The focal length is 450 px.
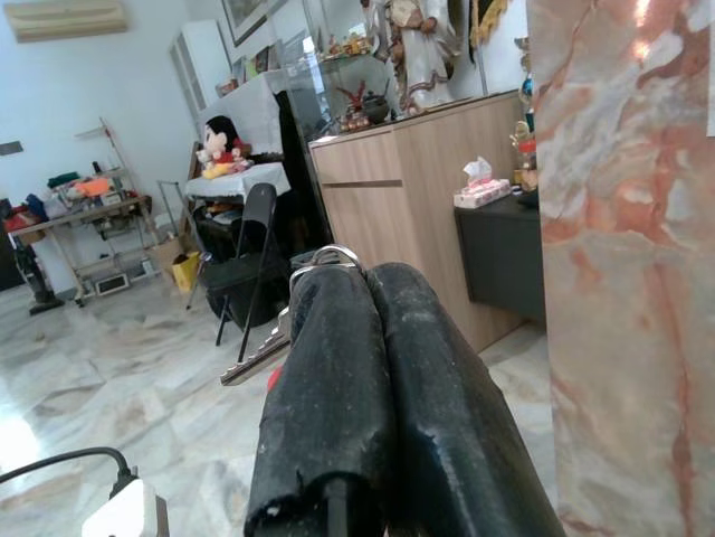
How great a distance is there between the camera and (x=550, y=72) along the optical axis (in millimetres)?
418

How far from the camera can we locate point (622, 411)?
47.5 centimetres

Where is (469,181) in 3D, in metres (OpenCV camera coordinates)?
(0.352, -0.242, 1.385)

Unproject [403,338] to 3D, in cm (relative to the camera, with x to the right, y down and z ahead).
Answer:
(0.7, 1.2, 6.8)

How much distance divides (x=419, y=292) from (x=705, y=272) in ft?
1.26

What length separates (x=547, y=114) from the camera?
43.4 cm

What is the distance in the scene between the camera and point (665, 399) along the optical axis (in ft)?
1.40

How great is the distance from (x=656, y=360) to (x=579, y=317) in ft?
0.27

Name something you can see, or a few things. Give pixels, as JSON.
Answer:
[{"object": "key blade", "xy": [255, 360]}, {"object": "ring", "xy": [326, 255]}]

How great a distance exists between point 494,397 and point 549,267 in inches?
18.71

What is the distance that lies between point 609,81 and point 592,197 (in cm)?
10.3

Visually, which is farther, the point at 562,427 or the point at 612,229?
the point at 562,427

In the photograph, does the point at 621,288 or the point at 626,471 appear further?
the point at 626,471

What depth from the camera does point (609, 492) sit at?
53.6cm

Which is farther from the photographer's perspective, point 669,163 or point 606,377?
point 606,377

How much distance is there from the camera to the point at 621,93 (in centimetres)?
36.8

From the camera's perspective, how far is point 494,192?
136.3 centimetres

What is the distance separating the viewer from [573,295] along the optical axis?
0.48 m
